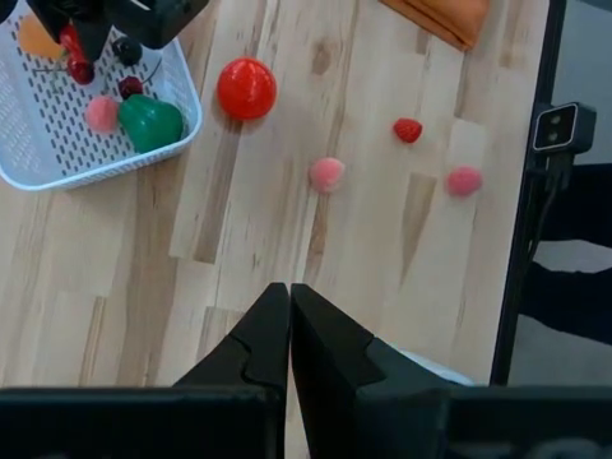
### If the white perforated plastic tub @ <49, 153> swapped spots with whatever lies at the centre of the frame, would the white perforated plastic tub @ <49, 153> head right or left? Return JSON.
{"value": "right"}

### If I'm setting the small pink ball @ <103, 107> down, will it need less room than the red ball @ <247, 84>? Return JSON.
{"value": "yes"}

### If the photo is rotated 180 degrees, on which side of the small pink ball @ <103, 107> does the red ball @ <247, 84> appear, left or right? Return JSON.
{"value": "left"}

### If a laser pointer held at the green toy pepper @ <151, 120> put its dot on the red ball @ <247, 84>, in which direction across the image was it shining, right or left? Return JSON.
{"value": "right"}

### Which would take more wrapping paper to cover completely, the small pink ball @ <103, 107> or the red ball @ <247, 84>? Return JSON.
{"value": "the red ball"}

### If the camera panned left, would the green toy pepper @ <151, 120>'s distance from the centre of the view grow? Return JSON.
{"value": "no"}

